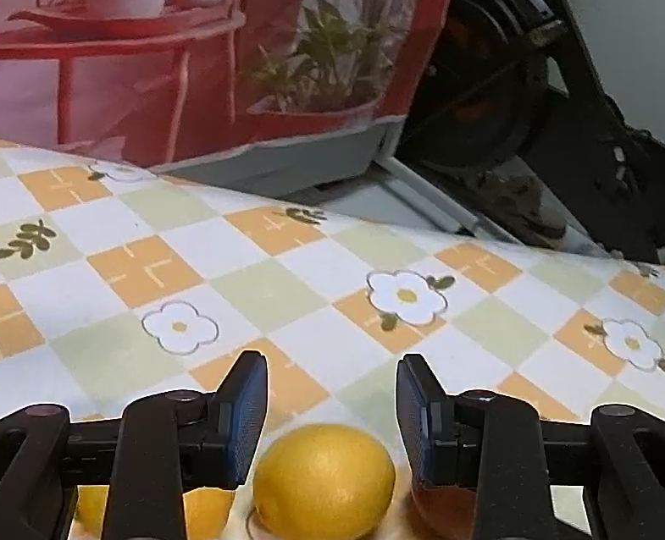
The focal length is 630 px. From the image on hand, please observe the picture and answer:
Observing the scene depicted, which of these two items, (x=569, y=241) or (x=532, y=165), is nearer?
(x=532, y=165)

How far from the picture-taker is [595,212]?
1.23m

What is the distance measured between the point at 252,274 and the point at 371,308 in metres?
0.08

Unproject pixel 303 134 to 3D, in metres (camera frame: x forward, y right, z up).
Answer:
(1.179, -0.054, 0.256)

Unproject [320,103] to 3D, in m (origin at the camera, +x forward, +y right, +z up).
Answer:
(1.155, -0.022, 0.309)

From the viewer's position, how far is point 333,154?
1.28 m

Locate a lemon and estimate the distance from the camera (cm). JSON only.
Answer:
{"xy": [324, 482], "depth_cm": 24.5}

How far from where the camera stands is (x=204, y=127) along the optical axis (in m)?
0.99

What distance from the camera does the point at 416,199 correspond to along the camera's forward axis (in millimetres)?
1428

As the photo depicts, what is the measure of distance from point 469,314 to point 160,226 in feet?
0.72

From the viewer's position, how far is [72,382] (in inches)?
11.96

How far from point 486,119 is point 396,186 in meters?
0.26

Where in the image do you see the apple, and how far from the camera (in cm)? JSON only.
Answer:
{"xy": [437, 506], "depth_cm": 26.7}

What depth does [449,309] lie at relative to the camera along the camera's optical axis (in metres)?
0.42

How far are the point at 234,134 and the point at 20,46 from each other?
430mm

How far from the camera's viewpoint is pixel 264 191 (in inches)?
47.10

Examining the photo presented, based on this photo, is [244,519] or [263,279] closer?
[244,519]

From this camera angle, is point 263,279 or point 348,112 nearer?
point 263,279

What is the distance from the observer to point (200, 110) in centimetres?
96.3

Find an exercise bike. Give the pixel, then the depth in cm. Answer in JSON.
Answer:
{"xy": [637, 185], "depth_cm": 111.9}
